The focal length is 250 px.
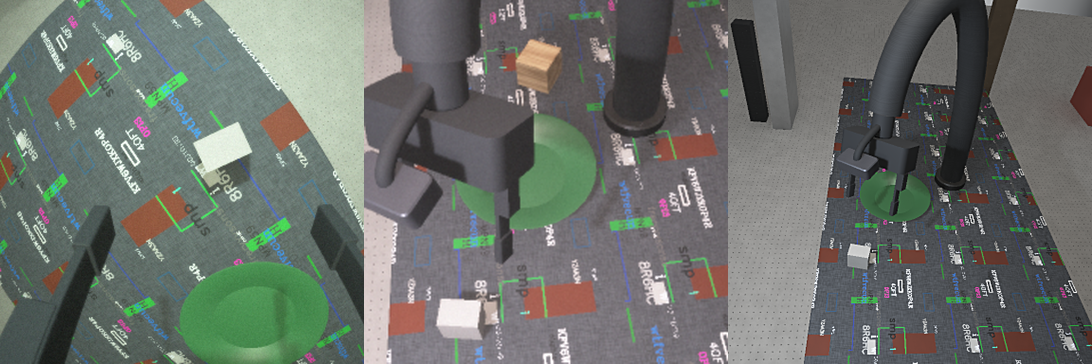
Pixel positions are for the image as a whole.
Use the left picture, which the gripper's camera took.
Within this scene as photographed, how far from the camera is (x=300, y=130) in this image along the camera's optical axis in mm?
239

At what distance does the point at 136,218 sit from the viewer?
0.953ft

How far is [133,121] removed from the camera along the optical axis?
0.907ft

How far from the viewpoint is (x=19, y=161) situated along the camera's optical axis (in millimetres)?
323

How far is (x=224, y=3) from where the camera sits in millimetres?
886

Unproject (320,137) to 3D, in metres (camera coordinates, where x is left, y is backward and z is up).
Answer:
(-0.559, -0.880, 0.179)

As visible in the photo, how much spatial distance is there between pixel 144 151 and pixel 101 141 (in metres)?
0.06

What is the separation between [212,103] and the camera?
0.838 ft

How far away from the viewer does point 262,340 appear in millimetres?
274

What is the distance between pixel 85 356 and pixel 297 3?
1379 millimetres

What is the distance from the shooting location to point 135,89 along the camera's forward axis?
0.27 meters

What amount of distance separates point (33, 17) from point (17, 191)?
1431 millimetres

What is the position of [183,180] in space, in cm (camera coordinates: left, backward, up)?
(-0.1, -27.3, 0.1)

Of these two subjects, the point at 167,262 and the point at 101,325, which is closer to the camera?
the point at 167,262
